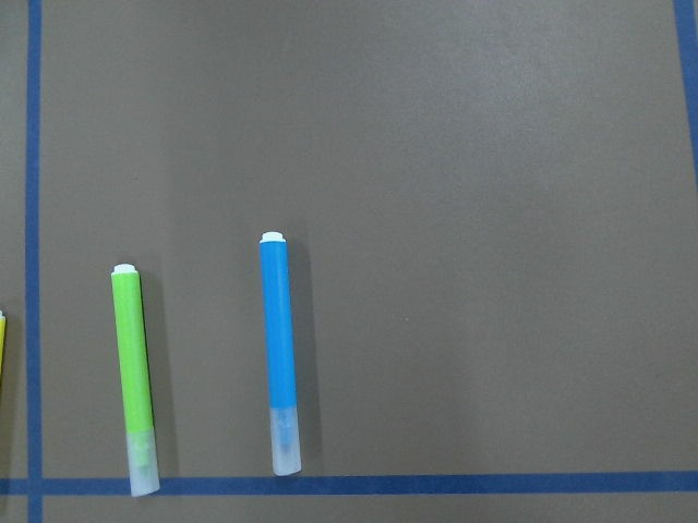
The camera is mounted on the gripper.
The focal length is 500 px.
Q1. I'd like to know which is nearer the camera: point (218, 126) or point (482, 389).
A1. point (482, 389)

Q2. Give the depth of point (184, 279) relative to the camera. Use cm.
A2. 30.6

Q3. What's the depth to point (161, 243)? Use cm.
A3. 31.1

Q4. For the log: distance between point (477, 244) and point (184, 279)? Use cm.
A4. 17.4

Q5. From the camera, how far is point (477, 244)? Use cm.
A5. 27.9

